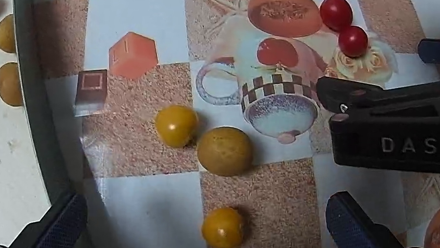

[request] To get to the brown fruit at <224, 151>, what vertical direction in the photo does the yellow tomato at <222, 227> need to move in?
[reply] up
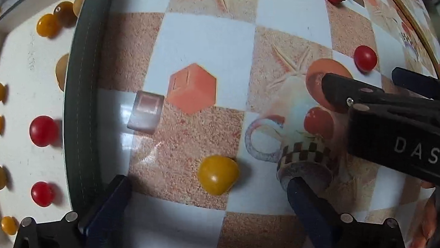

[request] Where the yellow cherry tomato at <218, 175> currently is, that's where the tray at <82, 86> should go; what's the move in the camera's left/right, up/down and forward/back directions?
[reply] right 3.2 in, down 1.9 in, back 0.1 in
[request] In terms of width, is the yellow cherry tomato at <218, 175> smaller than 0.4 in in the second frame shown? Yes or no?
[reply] no
